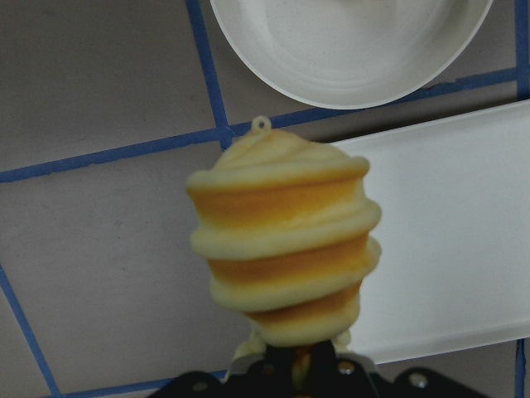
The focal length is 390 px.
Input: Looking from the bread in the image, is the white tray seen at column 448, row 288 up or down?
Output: down
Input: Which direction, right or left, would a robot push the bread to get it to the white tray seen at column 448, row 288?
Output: right
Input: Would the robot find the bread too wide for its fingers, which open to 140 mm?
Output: no
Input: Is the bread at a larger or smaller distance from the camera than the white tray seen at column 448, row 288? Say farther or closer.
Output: closer
